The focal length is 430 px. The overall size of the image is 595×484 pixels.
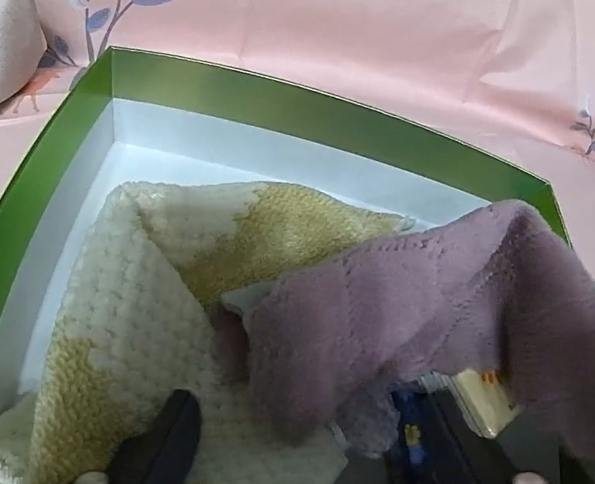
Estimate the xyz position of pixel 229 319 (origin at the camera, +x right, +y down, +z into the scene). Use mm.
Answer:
(-23, 25, 137)

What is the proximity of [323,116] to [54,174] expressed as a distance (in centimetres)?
13.6

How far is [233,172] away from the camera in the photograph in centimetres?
25.0

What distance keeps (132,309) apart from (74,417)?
35 mm

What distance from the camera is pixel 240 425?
0.113 meters

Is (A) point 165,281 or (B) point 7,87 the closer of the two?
(A) point 165,281

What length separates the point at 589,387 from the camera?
122 millimetres

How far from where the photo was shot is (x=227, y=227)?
0.152 meters

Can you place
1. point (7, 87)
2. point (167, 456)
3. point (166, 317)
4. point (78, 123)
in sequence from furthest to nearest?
point (7, 87), point (78, 123), point (166, 317), point (167, 456)

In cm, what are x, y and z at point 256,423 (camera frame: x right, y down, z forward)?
(-1.2, 5.2, 11.5)

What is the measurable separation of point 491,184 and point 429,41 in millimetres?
200

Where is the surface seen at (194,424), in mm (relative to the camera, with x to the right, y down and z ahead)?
(-26, 45, 97)

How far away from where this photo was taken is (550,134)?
440mm

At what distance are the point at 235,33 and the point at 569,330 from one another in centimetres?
32.9

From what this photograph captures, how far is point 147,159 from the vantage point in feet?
0.784

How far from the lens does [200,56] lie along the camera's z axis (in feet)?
1.120

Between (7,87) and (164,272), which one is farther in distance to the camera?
(7,87)

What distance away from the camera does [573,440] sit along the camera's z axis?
0.126 metres

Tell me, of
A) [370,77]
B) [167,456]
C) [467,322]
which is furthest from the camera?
[370,77]

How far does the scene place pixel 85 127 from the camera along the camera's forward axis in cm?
18.8

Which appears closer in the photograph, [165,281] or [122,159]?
[165,281]

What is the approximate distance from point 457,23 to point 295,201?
1.013 ft

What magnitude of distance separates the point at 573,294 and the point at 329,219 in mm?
101
